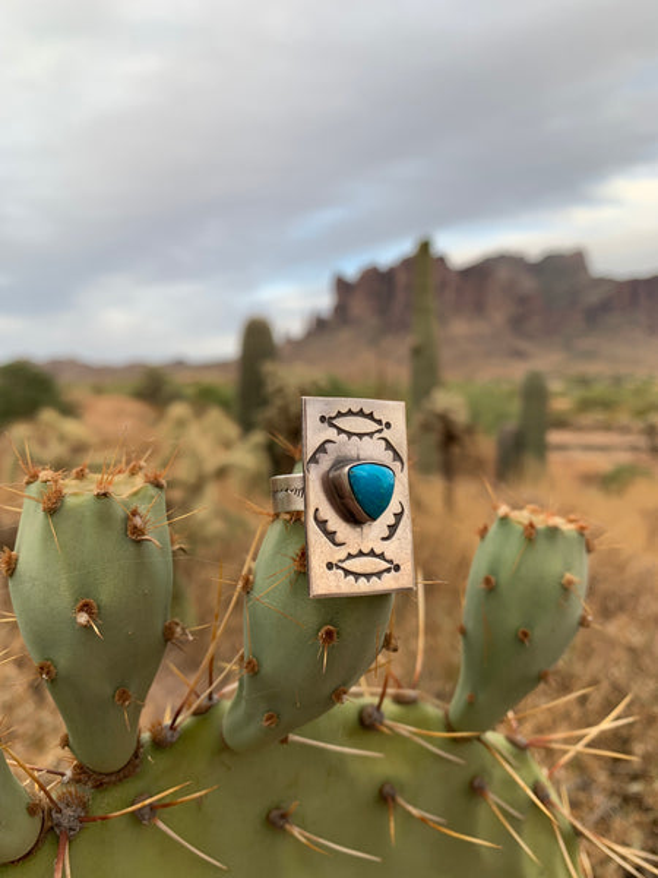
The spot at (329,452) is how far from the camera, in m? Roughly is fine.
Measured from the camera, the spot at (329,452) is 0.21 metres away.
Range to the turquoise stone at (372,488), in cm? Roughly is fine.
The distance between the lens and the turquoise stone at (372,488) is 21 centimetres.
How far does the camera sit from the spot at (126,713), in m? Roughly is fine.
The distance from the camera to the spot at (126,713) is 0.23 metres.
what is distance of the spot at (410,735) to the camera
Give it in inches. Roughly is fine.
From where the picture was taken, the spot at (410,735) is about 11 inches away.
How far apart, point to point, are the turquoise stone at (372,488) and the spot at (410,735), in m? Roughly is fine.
The Euclidean distance from the turquoise stone at (372,488) to the spot at (410,735) measures 0.10 metres.
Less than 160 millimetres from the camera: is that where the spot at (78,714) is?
No
